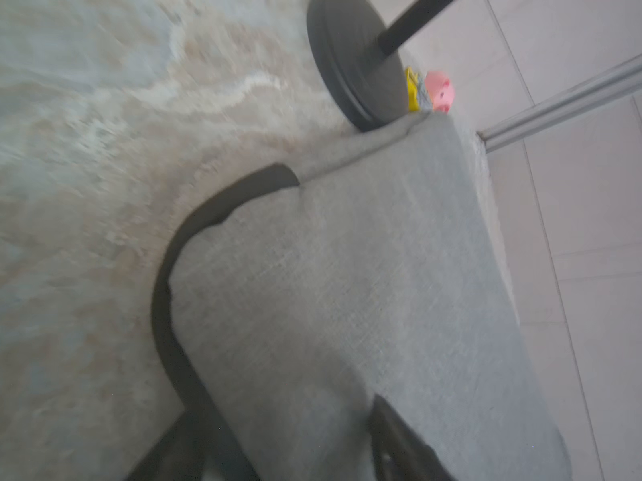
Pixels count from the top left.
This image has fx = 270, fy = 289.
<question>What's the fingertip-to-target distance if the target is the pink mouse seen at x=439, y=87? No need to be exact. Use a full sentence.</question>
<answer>The gap from the gripper tips to the pink mouse seen at x=439, y=87 is around 0.32 m.</answer>
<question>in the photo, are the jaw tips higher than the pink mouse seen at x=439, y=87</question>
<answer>No.</answer>
